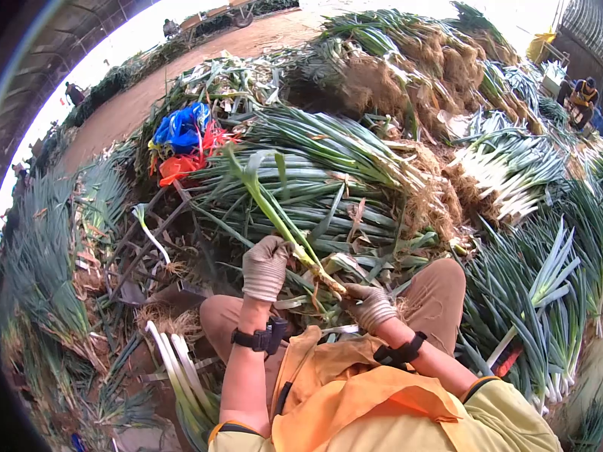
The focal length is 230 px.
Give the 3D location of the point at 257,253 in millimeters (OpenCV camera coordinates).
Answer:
(-70, 42, 361)

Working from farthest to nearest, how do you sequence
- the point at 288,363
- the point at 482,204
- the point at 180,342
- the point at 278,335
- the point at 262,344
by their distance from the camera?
the point at 482,204 → the point at 180,342 → the point at 288,363 → the point at 278,335 → the point at 262,344

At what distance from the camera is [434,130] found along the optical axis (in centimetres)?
121.0

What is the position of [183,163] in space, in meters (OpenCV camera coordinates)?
(-0.599, -0.314, 1.038)

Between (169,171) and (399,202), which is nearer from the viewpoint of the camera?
(399,202)

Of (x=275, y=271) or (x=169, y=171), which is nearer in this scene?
(x=275, y=271)

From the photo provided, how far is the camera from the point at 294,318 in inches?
34.12

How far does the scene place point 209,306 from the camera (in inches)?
19.83

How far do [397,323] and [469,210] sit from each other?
962 millimetres

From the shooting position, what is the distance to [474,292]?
641 mm

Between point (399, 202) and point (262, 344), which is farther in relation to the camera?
point (399, 202)

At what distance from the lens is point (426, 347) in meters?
0.318

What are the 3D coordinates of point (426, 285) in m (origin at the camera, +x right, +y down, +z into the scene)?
(0.303, 0.146, 0.499)

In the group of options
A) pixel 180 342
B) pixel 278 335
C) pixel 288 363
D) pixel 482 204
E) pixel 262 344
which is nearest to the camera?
pixel 262 344

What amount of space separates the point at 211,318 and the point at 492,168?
4.777 feet

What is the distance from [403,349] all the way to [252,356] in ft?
0.828

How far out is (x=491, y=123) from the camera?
1107 mm

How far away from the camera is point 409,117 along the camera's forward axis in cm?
116.6

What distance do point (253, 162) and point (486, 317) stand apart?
810mm

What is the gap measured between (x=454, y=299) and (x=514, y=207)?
2.851 feet

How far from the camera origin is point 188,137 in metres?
1.039

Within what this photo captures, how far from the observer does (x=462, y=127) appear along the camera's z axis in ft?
4.142

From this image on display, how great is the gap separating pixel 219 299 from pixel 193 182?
29.30 inches
